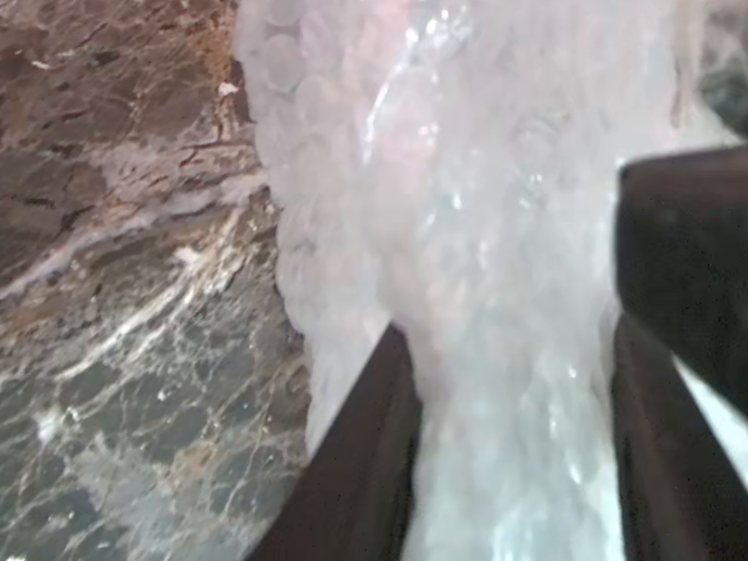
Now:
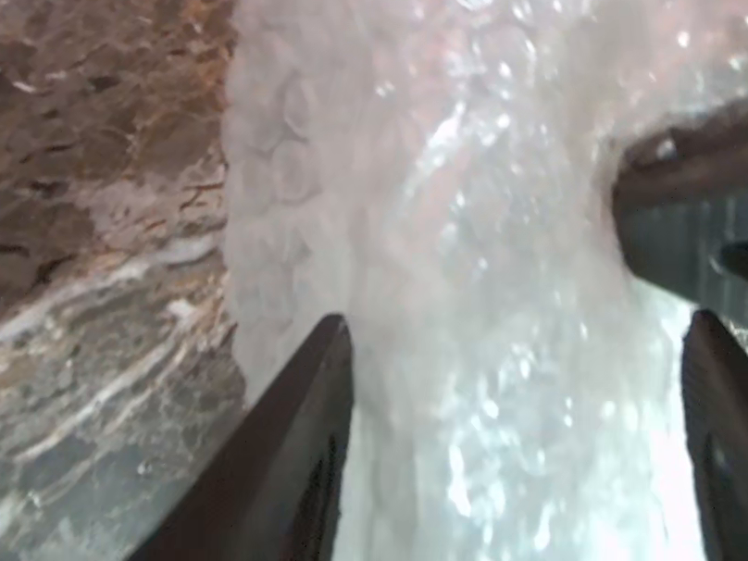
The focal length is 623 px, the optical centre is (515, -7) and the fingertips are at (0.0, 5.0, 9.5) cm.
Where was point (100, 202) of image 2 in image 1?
[110, 161]
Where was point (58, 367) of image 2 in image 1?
[85, 302]
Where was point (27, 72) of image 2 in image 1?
[42, 52]
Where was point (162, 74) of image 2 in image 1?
[156, 47]
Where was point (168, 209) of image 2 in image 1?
[169, 166]
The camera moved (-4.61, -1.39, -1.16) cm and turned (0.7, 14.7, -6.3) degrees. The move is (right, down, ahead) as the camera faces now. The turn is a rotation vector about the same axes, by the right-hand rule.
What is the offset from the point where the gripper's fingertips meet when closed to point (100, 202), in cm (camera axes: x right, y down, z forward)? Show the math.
Match in image 1: (110, 161)
Lens distortion: small
With the camera's turn undone = (110, 161) rotated by (-0.7, -14.7, 6.3) degrees = (-195, 145)
Shift in x = -195 − 100 = -295 px
Pixels from centre = -195 − 515 = -710 px
Depth = (focal length × move right − pixels from centre × move ahead) ÷ shift = (623 × (-4.61) − (-710) × (-1.16)) ÷ (-295) = (-2872.03 − 823.6) ÷ (-295) = -3695.63 ÷ (-295) = 12.5 cm
Right of the camera ≈ -8.3 cm
Down from the camera ≈ 3.9 cm
From the fingertips = (right, down, depth) − fingertips = (-8.3, 3.9, 12.5) − (0.0, 5.0, 9.5) = (-8.3, -1.1, 3.0) cm
Between the fingers? no
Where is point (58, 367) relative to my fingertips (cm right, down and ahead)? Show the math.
Match in image 1: (85, 302)
Lens distortion: small
With the camera's turn undone = (85, 302) rotated by (-0.7, -14.7, 6.3) degrees = (-260, 325)
Shift in x = -260 − 58 = -318 px
Pixels from centre = -260 − 515 = -775 px
Depth = (focal length × move right − pixels from centre × move ahead) ÷ shift = (623 × (-4.61) − (-775) × (-1.16)) ÷ (-318) = (-2872.03 − 899) ÷ (-318) = -3771.03 ÷ (-318) = 11.9 cm
Right of the camera ≈ -8.8 cm
Down from the camera ≈ 6.7 cm
From the fingertips = (right, down, depth) − fingertips = (-8.8, 6.7, 11.9) − (0.0, 5.0, 9.5) = (-8.8, 1.7, 2.4) cm
Between the fingers? no
